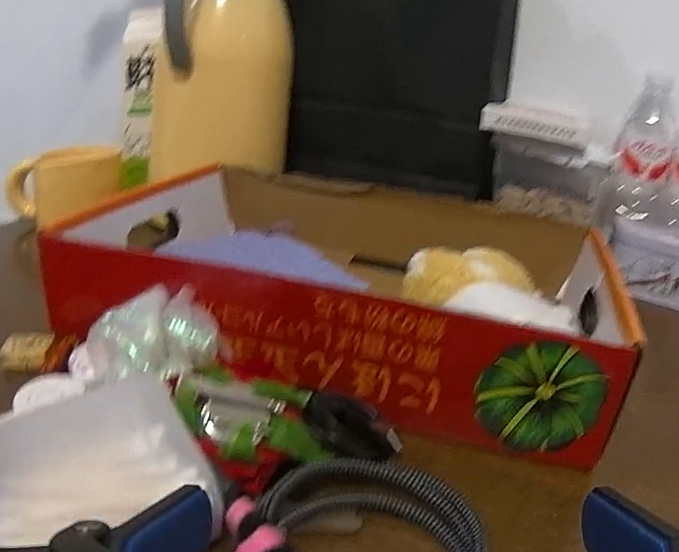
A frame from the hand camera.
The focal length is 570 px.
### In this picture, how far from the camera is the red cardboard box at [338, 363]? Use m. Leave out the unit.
0.264

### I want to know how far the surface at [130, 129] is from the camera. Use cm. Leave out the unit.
63.7

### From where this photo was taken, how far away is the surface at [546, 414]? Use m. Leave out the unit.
0.239

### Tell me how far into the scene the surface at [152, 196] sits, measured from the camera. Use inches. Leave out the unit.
16.0

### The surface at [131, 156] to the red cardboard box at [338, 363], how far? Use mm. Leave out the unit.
497

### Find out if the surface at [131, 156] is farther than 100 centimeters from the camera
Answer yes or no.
No.

